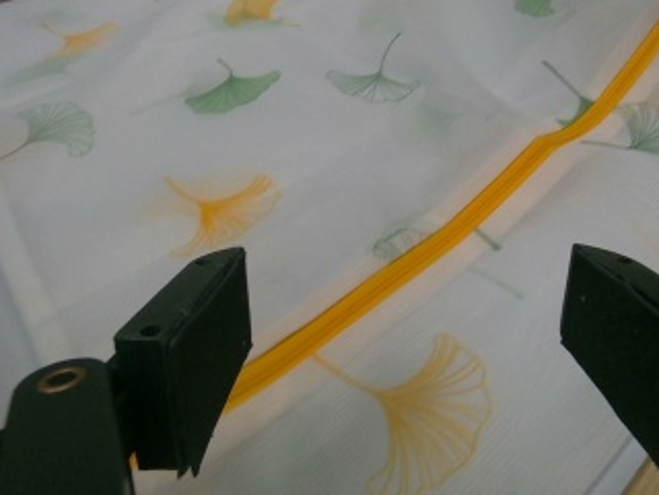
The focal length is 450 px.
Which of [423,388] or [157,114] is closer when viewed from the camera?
[423,388]

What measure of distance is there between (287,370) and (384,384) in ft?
0.106

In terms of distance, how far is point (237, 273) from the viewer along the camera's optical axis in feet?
0.311

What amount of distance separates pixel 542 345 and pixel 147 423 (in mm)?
127

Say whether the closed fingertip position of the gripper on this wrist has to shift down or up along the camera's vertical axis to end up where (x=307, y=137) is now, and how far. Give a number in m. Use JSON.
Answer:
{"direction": "up", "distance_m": 0.064}

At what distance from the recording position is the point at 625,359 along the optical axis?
0.075m

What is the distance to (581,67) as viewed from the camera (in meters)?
0.253

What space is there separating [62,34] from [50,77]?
0.202 feet

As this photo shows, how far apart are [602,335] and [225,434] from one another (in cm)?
10.8

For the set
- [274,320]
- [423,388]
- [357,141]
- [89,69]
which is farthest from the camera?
[89,69]

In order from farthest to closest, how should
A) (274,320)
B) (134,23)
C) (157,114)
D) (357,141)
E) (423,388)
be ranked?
(134,23)
(157,114)
(357,141)
(274,320)
(423,388)

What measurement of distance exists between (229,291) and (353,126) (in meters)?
0.164

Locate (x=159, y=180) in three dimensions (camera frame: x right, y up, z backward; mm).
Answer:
(-80, 32, -218)

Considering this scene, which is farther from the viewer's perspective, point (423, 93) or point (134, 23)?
point (134, 23)

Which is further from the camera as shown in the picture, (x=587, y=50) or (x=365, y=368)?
(x=587, y=50)

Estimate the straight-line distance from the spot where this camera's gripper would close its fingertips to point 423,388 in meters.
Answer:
0.049

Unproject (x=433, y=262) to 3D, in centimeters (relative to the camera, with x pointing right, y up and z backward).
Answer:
(4.1, -0.6, -17.2)

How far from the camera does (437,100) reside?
243 mm

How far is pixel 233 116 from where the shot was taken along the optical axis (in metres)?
0.248

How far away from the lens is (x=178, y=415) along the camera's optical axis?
2.67 inches

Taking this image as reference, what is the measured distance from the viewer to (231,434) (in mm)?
137

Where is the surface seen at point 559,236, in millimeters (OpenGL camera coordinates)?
(93, 5, -175)

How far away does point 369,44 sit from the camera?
0.290 meters

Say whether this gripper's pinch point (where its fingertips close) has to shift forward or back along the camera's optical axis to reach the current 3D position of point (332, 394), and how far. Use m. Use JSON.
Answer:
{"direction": "forward", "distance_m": 0.030}

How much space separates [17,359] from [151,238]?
0.206ft

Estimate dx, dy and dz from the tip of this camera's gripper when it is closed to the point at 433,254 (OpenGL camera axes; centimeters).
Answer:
(2.3, 0.5, -6.2)

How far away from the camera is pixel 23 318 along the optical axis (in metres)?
0.174
